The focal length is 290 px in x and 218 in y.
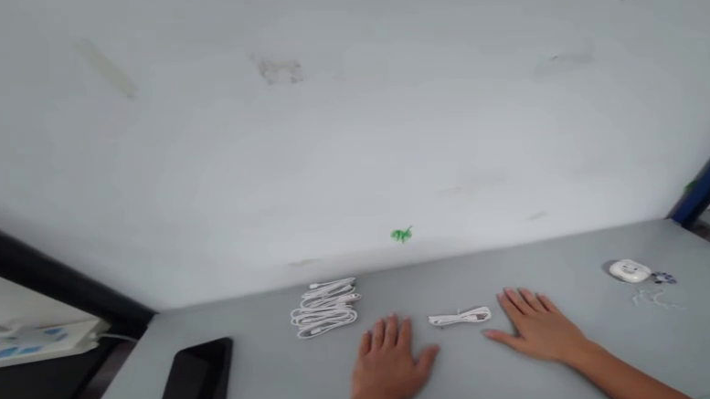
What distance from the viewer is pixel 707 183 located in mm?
428

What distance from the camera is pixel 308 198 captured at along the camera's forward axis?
629 mm

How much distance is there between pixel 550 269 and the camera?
17.87 inches

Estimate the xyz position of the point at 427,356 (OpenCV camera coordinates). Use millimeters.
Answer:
(93, 288, 350)

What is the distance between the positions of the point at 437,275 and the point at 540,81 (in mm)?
535

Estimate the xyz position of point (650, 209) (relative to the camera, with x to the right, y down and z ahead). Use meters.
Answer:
(0.621, 0.015, 0.495)

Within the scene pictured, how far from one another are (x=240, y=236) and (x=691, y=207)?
920 millimetres

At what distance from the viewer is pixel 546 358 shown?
281 millimetres

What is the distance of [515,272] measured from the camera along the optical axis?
0.474 meters

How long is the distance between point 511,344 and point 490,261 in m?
0.234

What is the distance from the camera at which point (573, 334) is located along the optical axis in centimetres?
29.6

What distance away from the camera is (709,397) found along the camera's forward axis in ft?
0.748

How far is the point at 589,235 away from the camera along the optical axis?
1.655 feet

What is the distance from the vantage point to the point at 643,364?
0.271m

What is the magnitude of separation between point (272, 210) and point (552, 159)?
574 mm

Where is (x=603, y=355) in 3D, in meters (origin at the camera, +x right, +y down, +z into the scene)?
(0.293, 0.247, 0.251)
